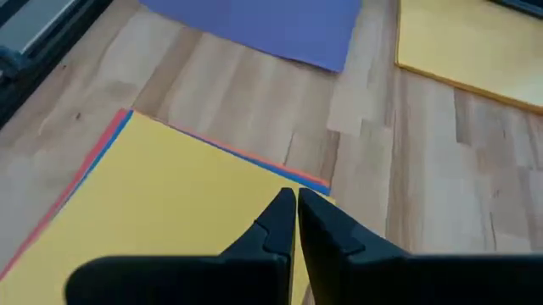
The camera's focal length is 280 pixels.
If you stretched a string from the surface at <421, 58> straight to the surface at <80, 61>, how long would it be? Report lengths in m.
About 0.467m, straight-line.

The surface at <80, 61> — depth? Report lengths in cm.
Roughly 31.7cm from the viewpoint.

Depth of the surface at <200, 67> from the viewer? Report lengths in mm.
I'd say 344mm.

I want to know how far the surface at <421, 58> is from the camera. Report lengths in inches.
About 16.6in.

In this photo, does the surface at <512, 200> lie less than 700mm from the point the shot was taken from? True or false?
true

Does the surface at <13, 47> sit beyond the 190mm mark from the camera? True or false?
true

